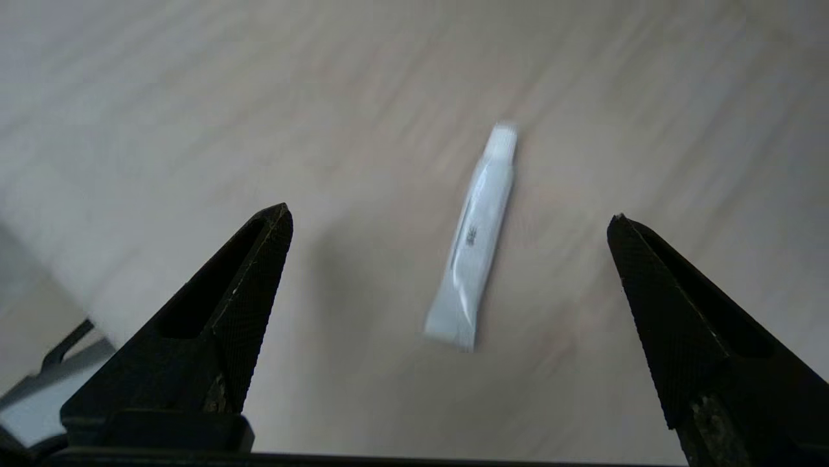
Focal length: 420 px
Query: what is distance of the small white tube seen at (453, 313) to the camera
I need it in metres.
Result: 0.139 m
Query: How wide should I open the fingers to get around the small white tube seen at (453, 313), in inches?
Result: 0.5 in
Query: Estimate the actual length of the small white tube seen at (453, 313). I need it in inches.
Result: 3.0 in
